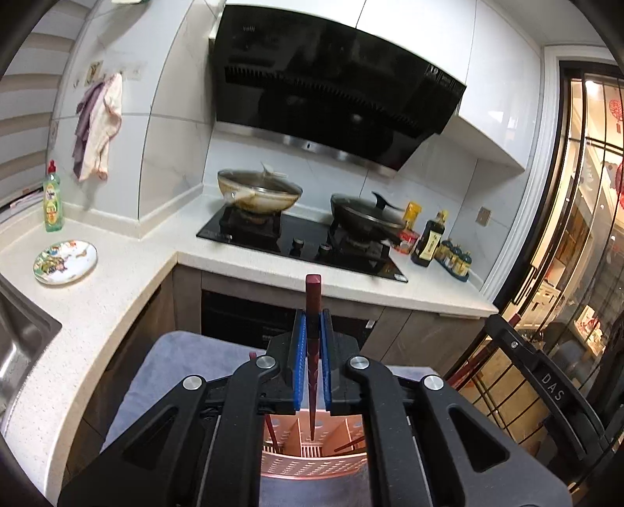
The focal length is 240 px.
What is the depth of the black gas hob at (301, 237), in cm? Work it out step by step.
Actual size ~ 69.7 cm
Edge pixels: (211, 218), (389, 256)
Size in the image = sqrt((389 - 211)**2 + (256 - 218)**2) = 182 px
Distance from the camera = focal length * actual size / size in the image = 240 * 69.7 / 182 = 91.9 cm
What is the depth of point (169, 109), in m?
0.514
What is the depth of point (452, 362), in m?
1.002
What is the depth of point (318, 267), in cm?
74.6
